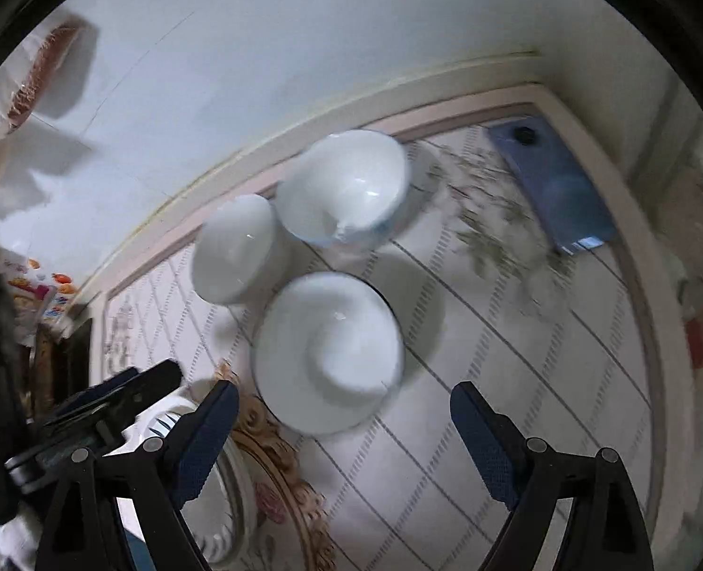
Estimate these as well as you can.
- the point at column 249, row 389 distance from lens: 10.7 inches
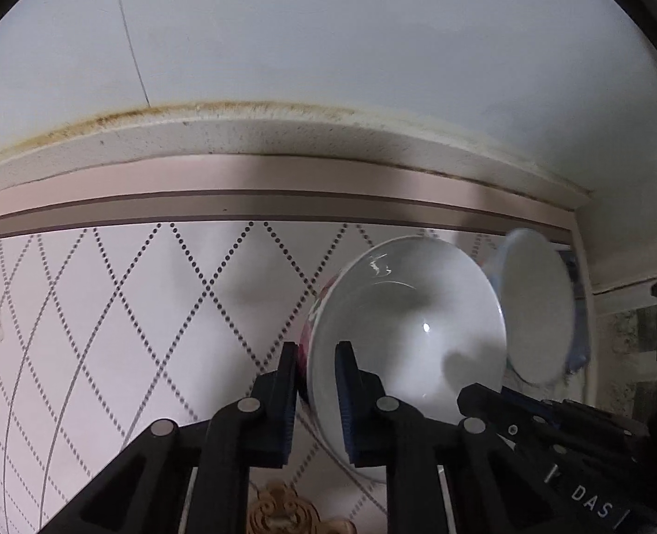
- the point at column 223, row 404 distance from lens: 6.8 inches
